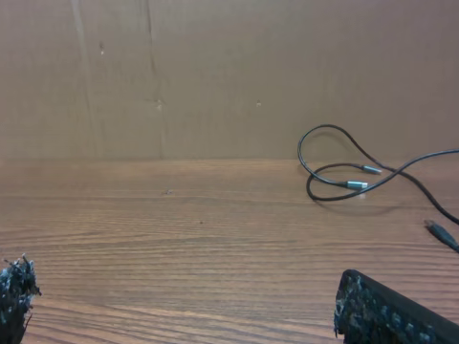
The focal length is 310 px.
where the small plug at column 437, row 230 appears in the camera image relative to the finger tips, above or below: above
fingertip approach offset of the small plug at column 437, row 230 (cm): 24
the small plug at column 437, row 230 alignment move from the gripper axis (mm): 306 right, 154 down
